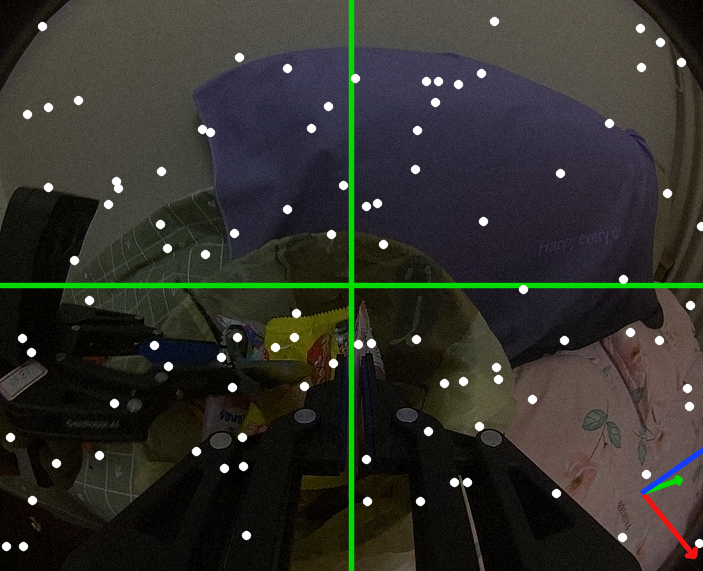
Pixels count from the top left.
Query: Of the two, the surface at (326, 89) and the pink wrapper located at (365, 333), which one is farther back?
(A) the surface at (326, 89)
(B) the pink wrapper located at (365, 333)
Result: (A)
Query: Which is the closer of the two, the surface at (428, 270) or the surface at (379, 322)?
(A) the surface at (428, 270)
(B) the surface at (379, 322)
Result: (A)
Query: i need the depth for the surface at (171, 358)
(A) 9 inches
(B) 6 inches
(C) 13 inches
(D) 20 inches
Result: (B)
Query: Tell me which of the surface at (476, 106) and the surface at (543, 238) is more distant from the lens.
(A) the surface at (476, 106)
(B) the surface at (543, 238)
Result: (B)
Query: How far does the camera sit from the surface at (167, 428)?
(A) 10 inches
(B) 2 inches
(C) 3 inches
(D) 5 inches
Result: (D)
